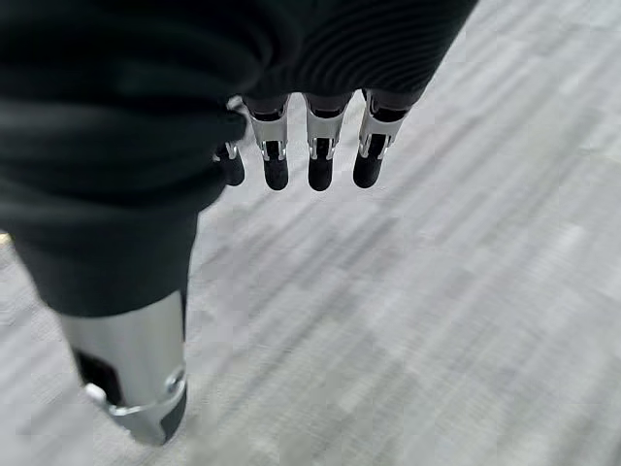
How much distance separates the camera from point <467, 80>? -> About 86.5 centimetres.
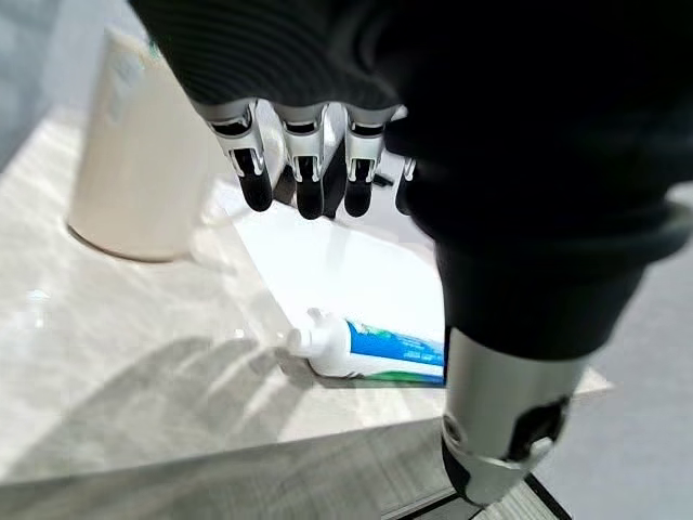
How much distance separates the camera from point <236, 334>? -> About 22.9 centimetres.
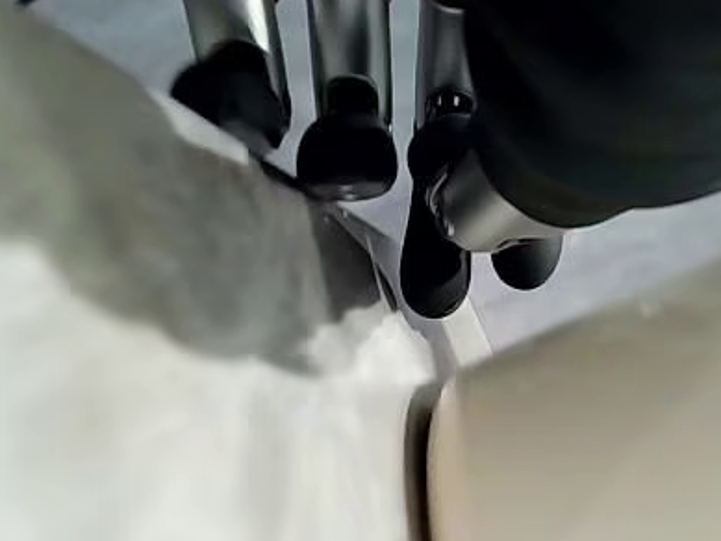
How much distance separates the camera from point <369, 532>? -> About 8.5 centimetres.
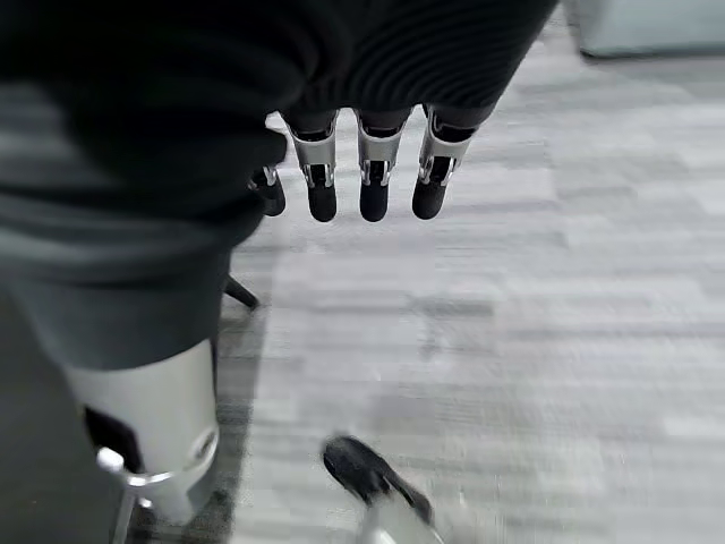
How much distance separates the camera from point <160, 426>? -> About 7.1 centimetres.
